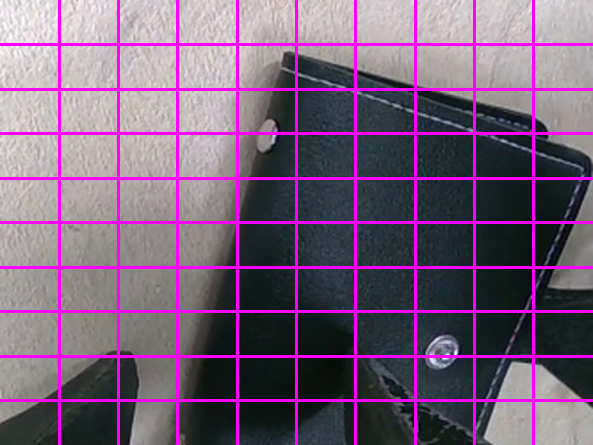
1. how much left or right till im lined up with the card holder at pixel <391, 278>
33 mm right.
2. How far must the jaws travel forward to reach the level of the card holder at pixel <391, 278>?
13 mm.
